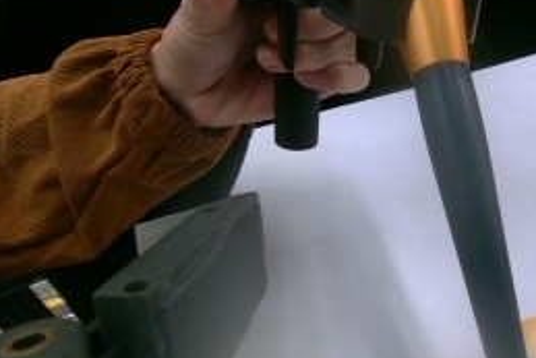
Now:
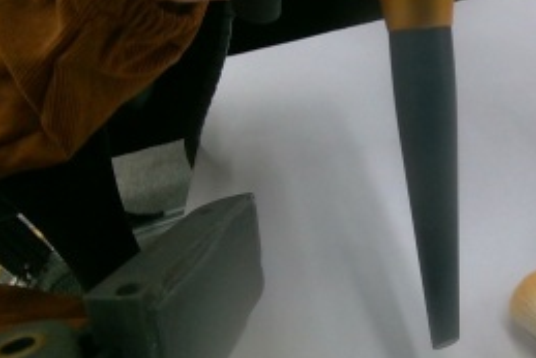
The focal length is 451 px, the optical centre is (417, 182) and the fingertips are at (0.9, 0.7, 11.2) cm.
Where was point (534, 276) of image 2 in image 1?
[524, 324]
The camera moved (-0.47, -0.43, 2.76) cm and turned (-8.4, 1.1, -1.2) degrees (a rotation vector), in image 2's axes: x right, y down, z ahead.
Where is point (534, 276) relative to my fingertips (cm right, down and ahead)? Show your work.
Match in image 1: (524, 324)
Lens distortion: small
Without the rotation = (524, 324) rotated by (8.4, -1.1, 1.2) degrees = (509, 256)
Parallax in x = 509 - 534 = -25 px
Pixels from centre = 509 - 417 = 92 px
Depth = (focal length · move right - pixels from centre · move ahead) / parallax = (451 · (-0.47) - 92 · 2.76) / (-25) = (-211.97 - 253.92) / (-25) = -465.89 / (-25) = 18.6 cm
Right of the camera = (x - centre x) · depth / focal length = (534 - 417) · 18.6 / 451 = 4.8 cm
Down from the camera = (y - centre y) · depth / focal length = (276 - 182) · 18.6 / 451 = 3.9 cm
From the fingertips = (right, down, depth) - fingertips = (4.8, 3.9, 18.6) - (0.9, 0.7, 11.2) = (3.9, 3.2, 7.4) cm
Between the fingers? no
